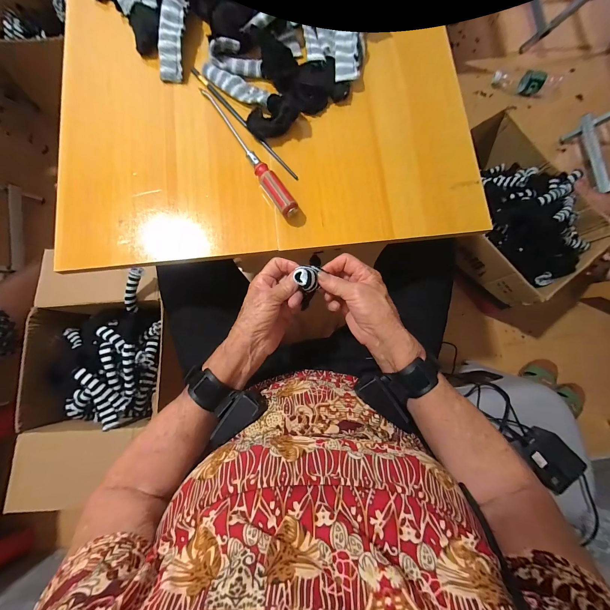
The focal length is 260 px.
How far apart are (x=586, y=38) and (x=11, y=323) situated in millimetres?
2094

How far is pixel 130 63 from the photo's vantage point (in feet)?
1.34

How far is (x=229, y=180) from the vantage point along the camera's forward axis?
37.5 centimetres

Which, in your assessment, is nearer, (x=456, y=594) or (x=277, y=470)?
(x=456, y=594)

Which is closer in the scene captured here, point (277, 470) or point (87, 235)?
point (277, 470)

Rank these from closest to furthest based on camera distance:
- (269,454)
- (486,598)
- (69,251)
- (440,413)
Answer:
(486,598)
(269,454)
(440,413)
(69,251)

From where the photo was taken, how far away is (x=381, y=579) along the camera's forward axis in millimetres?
163

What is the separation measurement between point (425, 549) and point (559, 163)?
4.302 ft

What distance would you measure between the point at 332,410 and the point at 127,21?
0.65 metres

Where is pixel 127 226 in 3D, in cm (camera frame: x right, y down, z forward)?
(-24.4, -10.8, 36.4)

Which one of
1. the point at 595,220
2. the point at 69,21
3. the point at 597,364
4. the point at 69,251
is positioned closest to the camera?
the point at 69,251

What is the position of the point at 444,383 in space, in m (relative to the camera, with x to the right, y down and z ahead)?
(0.155, 0.087, 0.293)

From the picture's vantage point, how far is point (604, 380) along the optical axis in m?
0.86

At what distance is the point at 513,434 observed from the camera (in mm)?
512

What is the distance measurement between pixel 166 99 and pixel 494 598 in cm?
62.2

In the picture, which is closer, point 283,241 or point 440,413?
point 440,413

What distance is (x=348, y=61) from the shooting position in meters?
0.38

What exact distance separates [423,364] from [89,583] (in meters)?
0.33

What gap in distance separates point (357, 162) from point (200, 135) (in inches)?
9.14

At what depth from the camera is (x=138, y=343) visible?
0.59m

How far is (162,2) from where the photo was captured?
14.98 inches

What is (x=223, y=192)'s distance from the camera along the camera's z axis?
37.2 centimetres

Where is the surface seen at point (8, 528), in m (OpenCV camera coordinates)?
(-0.769, 0.580, 0.686)
